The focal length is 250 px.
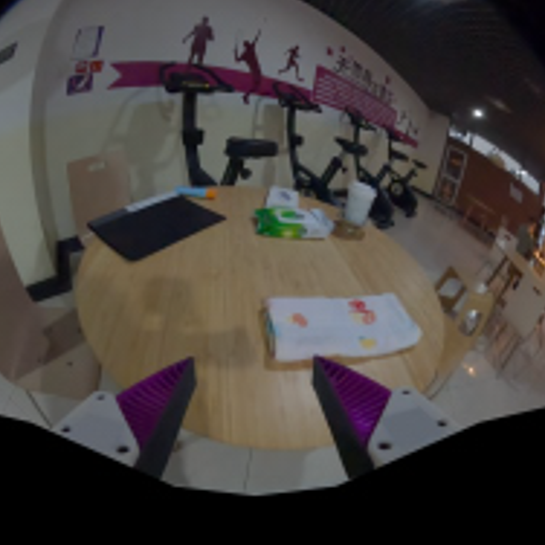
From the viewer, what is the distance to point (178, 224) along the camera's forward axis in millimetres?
616

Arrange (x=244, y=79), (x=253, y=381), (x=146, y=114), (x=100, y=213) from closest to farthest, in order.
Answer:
(x=253, y=381) < (x=100, y=213) < (x=146, y=114) < (x=244, y=79)

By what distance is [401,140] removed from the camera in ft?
13.19

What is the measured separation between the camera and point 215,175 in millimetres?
2293

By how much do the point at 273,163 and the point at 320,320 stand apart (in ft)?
8.63

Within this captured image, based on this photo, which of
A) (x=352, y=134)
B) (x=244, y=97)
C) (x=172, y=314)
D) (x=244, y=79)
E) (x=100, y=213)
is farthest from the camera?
(x=352, y=134)

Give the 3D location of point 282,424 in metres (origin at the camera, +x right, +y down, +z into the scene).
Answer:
(0.015, 0.188, 0.273)

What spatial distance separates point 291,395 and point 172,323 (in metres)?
0.21

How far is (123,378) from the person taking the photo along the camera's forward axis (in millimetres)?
272

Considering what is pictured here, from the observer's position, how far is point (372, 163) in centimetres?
413.7

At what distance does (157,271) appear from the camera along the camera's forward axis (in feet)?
1.52

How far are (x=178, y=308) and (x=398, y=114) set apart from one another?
18.233 feet

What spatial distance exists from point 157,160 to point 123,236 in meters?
1.66

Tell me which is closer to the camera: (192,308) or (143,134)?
(192,308)

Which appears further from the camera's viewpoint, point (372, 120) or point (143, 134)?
point (372, 120)

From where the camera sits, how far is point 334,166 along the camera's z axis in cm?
205.5

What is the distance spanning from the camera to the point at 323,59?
217.9cm

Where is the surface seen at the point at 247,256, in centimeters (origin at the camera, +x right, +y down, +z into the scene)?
(-5.4, -3.6, 56.3)

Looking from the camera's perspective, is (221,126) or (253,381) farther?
(221,126)

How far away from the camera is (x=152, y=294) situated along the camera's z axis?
41.0 centimetres

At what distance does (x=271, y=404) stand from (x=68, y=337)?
2.529ft

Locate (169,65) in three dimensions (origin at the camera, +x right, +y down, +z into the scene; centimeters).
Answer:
(-67.7, -142.3, 117.7)

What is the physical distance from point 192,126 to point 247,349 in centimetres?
167.4
